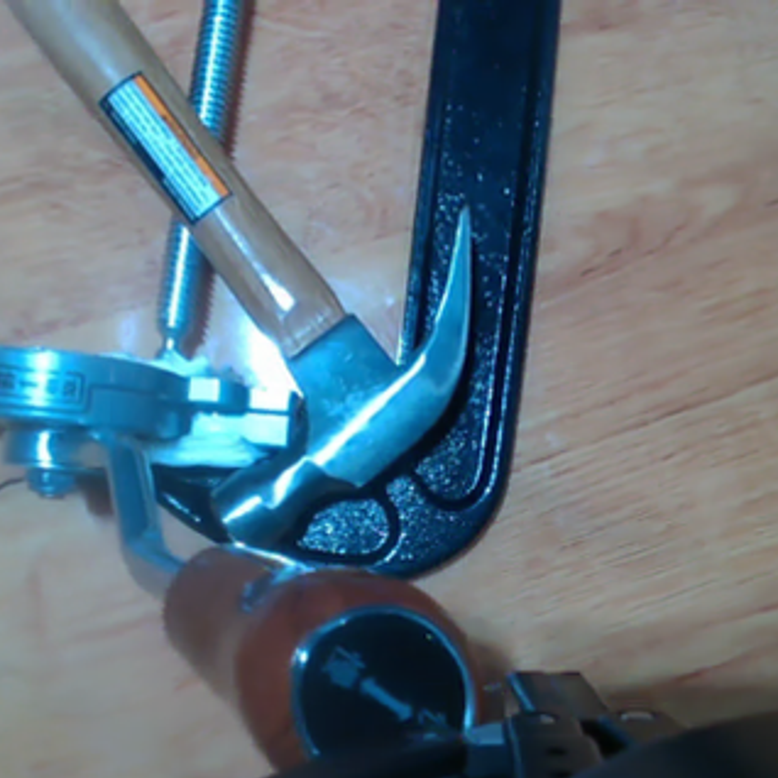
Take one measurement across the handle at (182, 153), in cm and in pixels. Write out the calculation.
Real size: about 2.6 cm
Edge pixels: (149, 180), (209, 133)
Size in the image = sqrt((209 - 149)^2 + (180 - 133)^2) = 76 px
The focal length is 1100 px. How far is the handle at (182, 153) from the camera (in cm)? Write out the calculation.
Distance from the camera = focal length * real size / size in the image = 1100 * 2.6 / 76 = 37.6 cm
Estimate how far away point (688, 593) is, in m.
0.41
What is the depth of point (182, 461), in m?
0.38
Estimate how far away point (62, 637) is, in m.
0.42
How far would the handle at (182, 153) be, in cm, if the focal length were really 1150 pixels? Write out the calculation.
Distance from the camera = focal length * real size / size in the image = 1150 * 2.6 / 76 = 39.3 cm
